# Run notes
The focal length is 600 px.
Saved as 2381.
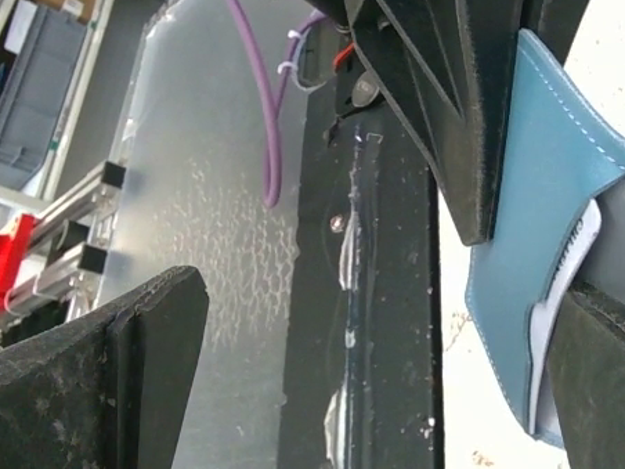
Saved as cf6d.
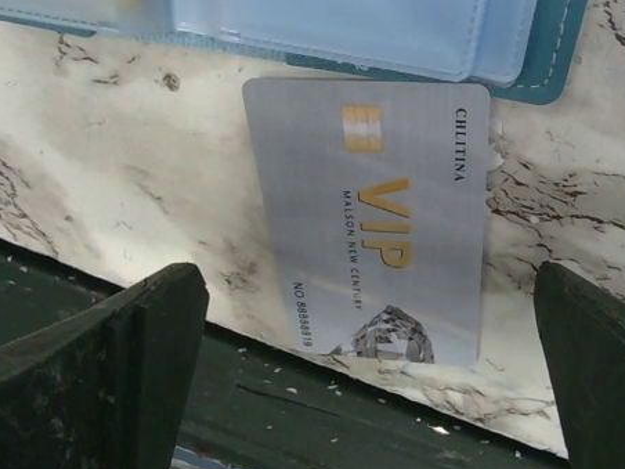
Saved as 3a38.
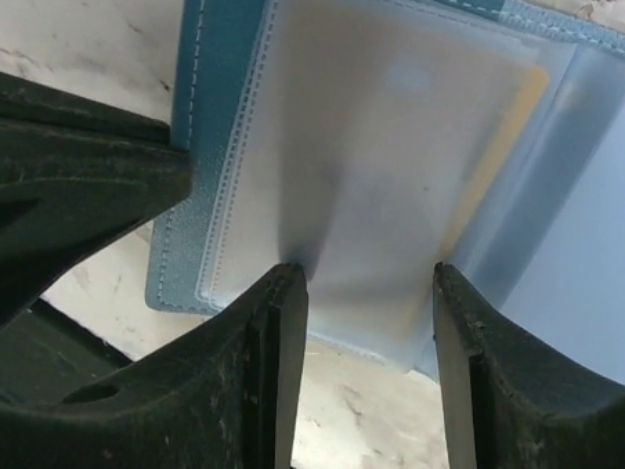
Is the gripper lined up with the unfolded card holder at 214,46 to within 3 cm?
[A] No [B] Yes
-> [A]
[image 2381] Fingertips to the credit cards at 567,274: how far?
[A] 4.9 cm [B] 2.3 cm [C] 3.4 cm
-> [A]
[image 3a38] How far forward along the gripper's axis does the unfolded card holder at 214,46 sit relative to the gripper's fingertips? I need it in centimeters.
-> 1.4 cm
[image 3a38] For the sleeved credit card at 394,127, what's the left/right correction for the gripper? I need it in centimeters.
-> right by 0.7 cm
